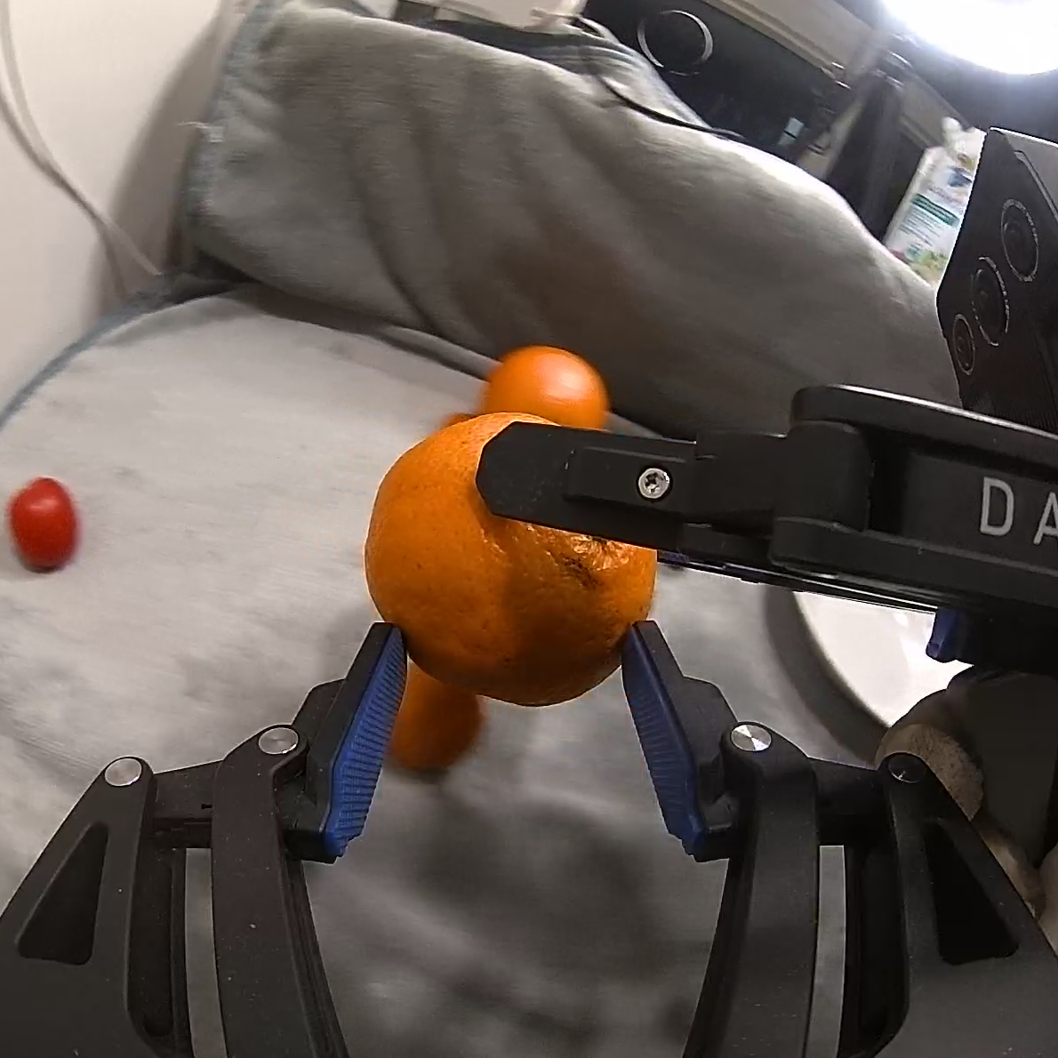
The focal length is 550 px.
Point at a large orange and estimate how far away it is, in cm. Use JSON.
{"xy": [508, 610], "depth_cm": 10.9}
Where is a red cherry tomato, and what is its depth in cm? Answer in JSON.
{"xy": [48, 498], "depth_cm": 14.6}
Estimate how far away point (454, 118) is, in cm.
24.6
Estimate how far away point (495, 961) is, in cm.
11.9
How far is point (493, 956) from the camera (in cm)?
12.0
